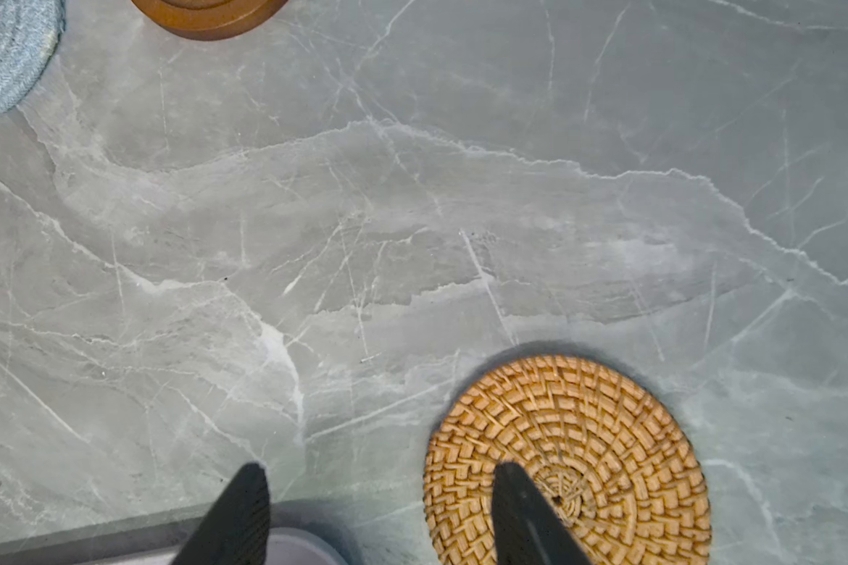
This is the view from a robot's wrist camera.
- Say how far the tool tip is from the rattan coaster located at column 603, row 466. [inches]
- My estimate: 5.5 inches.
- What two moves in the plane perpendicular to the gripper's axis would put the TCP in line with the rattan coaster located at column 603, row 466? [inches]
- You'd move 3.4 inches to the right and 3.3 inches down.
